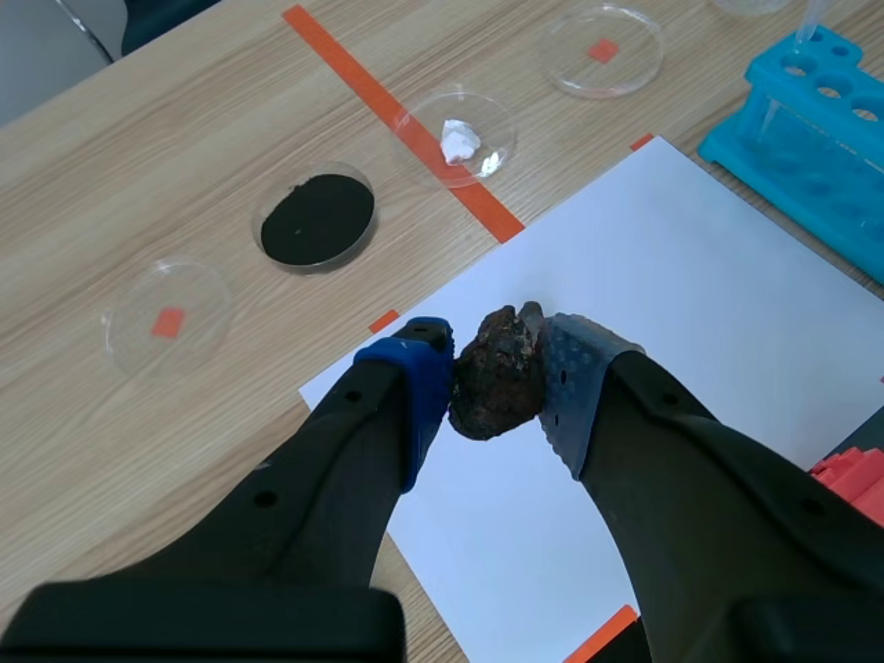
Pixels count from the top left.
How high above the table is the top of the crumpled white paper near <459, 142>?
1.7 cm
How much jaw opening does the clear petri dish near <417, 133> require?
9.0 cm
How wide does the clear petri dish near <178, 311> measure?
8.9 cm
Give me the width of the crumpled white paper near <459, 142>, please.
2.7 cm
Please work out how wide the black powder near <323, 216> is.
8.0 cm
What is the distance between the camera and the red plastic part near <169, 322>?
36.7 cm
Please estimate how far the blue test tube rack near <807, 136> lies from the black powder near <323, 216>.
31.1 cm
